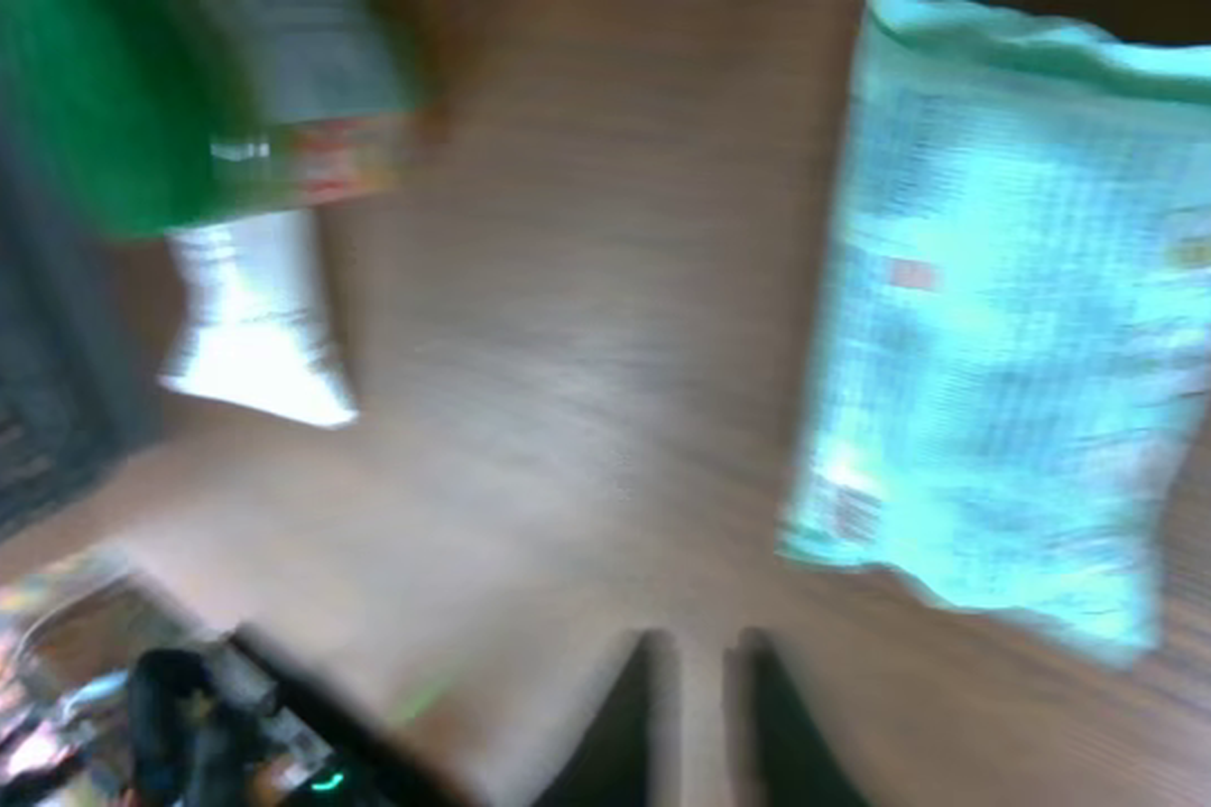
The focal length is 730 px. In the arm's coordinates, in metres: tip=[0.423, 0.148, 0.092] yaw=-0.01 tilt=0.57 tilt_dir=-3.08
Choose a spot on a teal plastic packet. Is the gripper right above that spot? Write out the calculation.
Teal plastic packet: pixel (1097, 180)
Spot straight below the gripper: (899, 423)
Gap right in the image ~ 0.027 m
Gap up in the image ~ 0.052 m
Image right, in the arm's axes = (cos(yaw), sin(yaw)) = (cos(-0.01), sin(-0.01)) = (1.000, -0.010)
Image up, in the arm's axes = (-sin(yaw), cos(yaw)) = (0.010, 1.000)
Move = gap right * image right + gap up * image up = 0.027 * (1.000, -0.010) + 0.052 * (0.010, 1.000) = (0.028, 0.052) m
Goal = tip + move = (0.423, 0.148) + (0.028, 0.052) = (0.451, 0.200) m
Length of the move = sqrt(0.028**2 + 0.052**2) = 0.059 m
Lined up (within 0.02 m)? 0.059 >= 0.02, so no
